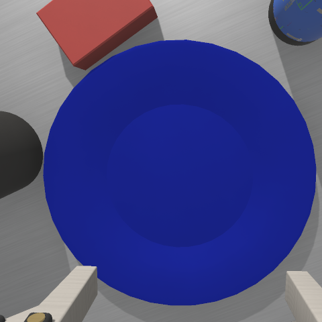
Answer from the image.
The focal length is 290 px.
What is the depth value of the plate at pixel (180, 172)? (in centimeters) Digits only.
25.9
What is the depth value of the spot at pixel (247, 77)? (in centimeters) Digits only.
22.6
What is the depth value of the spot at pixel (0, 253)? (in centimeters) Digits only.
29.5
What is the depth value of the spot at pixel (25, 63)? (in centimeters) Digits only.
26.0
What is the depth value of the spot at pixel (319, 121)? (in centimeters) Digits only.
24.2
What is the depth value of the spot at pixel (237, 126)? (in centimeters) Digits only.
24.5
